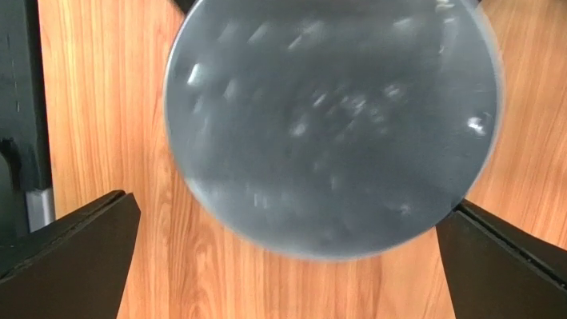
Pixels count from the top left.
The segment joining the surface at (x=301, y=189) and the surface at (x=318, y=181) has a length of 0.005 metres.
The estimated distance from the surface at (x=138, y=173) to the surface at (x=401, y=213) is 0.151 metres.
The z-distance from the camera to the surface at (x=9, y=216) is 0.255 metres.
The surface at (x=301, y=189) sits 0.134 metres from the camera.
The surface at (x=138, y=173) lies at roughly 0.248 metres from the camera.
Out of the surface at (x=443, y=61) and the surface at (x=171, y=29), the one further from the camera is the surface at (x=171, y=29).
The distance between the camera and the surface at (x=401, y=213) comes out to 0.135 metres.
